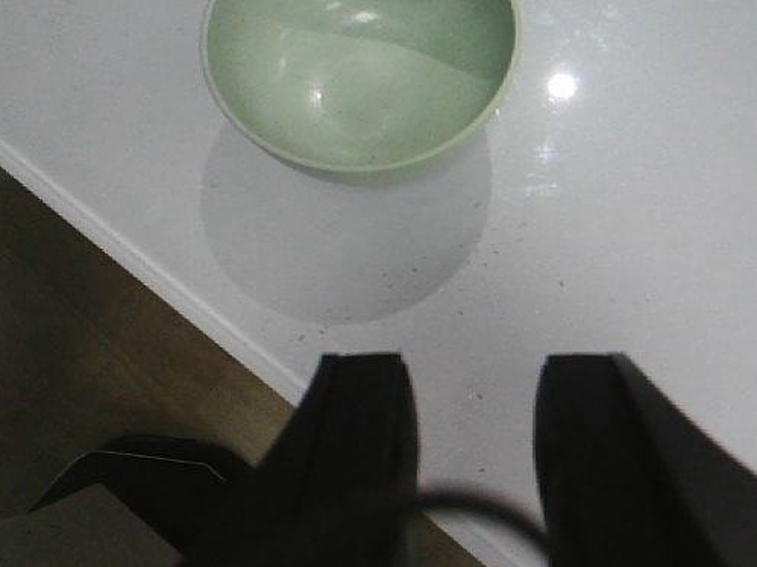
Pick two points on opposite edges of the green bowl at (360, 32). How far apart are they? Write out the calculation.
Physical span ≈ 13.0 cm
Edges: (202, 40), (515, 40)
Span in the image = 515 - 202 = 313 px
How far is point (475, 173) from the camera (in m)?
0.356
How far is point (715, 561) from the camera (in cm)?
6.9
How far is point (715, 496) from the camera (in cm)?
7.7
